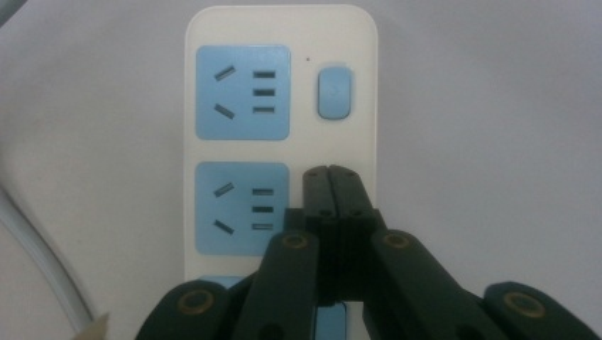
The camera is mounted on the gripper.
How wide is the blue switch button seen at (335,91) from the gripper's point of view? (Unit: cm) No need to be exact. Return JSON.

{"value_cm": 1}

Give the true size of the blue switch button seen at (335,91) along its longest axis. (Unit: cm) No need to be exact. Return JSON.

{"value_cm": 2}

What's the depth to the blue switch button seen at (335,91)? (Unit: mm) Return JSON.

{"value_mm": 108}

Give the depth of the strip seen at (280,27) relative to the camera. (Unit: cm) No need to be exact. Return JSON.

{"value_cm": 11}

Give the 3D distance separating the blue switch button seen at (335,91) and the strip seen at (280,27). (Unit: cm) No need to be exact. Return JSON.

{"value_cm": 3}

